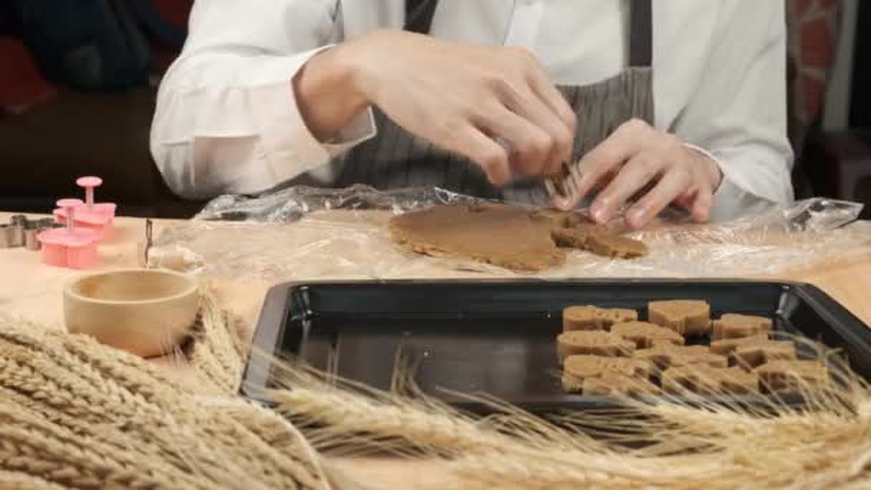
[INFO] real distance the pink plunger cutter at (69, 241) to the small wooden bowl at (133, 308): 23 cm
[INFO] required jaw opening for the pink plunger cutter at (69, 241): 4 cm
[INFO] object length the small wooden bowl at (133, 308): 9 cm
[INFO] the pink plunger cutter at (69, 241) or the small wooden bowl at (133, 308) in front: The small wooden bowl
